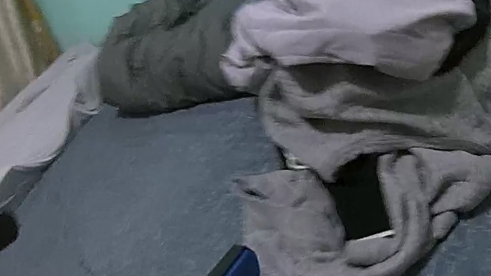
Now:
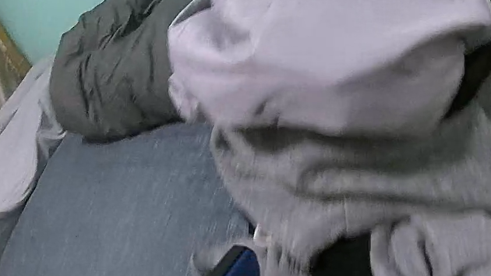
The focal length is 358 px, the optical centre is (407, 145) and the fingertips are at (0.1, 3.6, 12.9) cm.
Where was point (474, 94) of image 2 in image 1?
[459, 63]
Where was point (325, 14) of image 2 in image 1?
out of view
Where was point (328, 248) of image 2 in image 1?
[348, 163]
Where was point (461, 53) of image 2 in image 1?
[451, 32]
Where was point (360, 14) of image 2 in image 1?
[389, 2]
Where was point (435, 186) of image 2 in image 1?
[429, 123]
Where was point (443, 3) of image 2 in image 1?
[441, 0]
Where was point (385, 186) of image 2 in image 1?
[395, 118]
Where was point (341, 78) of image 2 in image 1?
[376, 32]
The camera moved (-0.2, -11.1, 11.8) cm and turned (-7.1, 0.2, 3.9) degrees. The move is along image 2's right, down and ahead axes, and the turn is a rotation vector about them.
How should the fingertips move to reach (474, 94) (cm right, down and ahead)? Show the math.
Same point in image 1: (459, 63)
Lens distortion: small
Corrected for the turn = (459, 63) rotated by (7.1, -0.2, -3.9) degrees = (452, 11)
Disparity in y = 11 − 94 = -83 px
Pixels from centre = 11 − 145 = -134 px
Depth = (focal length × move down − pixels from centre × move ahead) ÷ disparity = (358 × (-11.1) − (-134) × 11.8) ÷ (-83) = (-3973.8 − (-1581.2)) ÷ (-83) = -2392.6 ÷ (-83) = 28.8 cm
Right of the camera = (x − centre x) × depth ÷ focal length = (474 − 407) × 28.8 ÷ 358 = 5.4 cm
Down from the camera = (y − centre y) × depth ÷ focal length = (94 − 145) × 28.8 ÷ 358 = -4.1 cm
From the fingertips = (right, down, depth) − fingertips = (5.4, -4.1, 28.8) − (0.1, 3.6, 12.9) = (5.3, -7.7, 15.9) cm
Is that point where the fingertips would close? no
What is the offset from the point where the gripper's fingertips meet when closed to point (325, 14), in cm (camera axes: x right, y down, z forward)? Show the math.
Same point in image 1: out of view, so can't triangulate
Depth ≈ 22.6 cm
Right of the camera ≈ -5.6 cm
Down from the camera ≈ -8.9 cm
From the fingertips = (right, down, depth) − fingertips = (-5.6, -8.9, 22.6) − (0.1, 3.6, 12.9) = (-5.7, -12.5, 9.7) cm
Is that point where the fingertips would close? no
